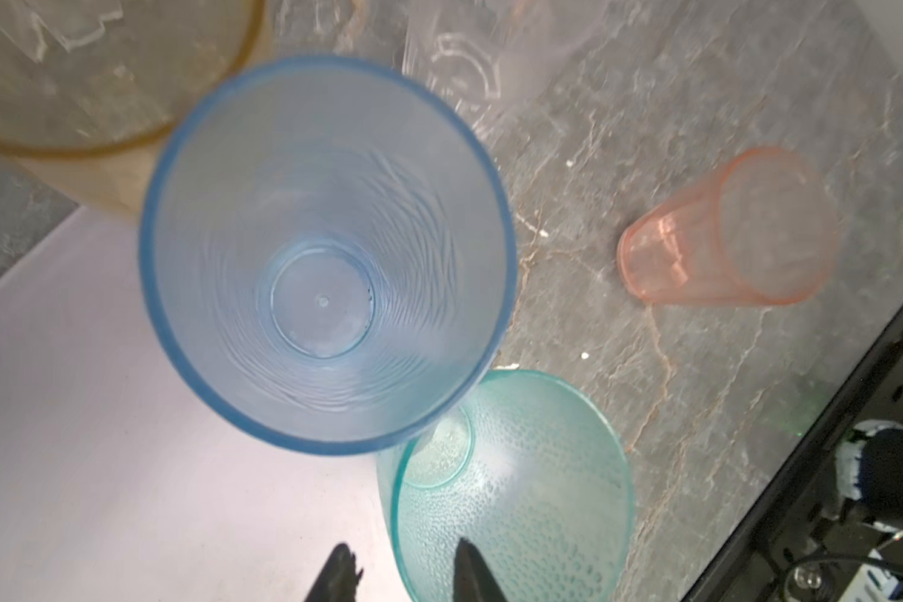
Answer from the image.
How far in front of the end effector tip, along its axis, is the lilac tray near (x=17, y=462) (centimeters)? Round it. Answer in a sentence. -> Measured along the approach axis, the fingertips are short of the lilac tray near (x=17, y=462) by 9 centimeters.
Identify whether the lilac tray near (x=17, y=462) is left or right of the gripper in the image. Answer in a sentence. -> With respect to the fingers, the lilac tray near (x=17, y=462) is located on the left.
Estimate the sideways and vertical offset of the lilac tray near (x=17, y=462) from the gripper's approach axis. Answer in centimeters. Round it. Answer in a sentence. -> In gripper coordinates, pointing the fingers straight at the lilac tray near (x=17, y=462) calls for a shift of 19 centimeters to the left and 5 centimeters down.
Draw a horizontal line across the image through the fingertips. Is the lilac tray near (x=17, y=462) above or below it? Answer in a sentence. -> The lilac tray near (x=17, y=462) appears above the fingertips in the image.
